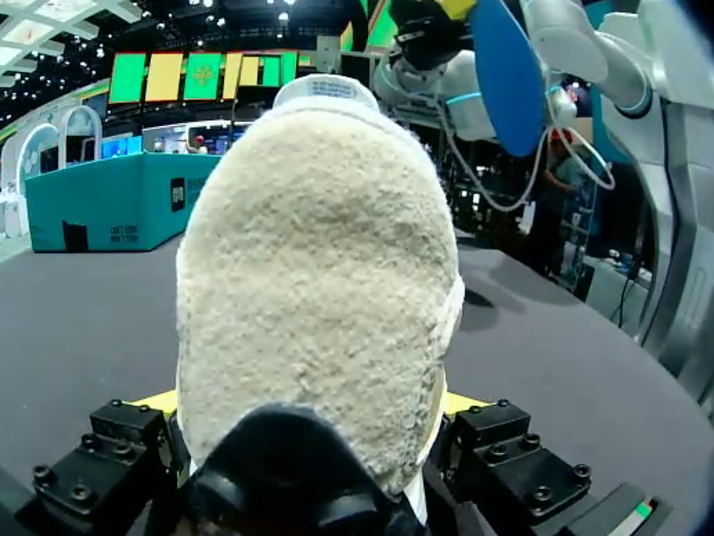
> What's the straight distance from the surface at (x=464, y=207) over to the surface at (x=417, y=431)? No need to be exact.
Approx. 2874 mm.
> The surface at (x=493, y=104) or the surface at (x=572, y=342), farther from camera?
The surface at (x=493, y=104).
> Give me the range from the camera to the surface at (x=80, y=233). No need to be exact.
Approx. 294 mm.
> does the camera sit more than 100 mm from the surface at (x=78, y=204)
Yes.
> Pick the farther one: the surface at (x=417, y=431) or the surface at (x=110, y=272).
The surface at (x=110, y=272).
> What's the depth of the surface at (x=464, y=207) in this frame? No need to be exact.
Approx. 2662 mm.
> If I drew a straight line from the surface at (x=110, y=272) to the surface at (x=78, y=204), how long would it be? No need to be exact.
Approx. 164 mm.
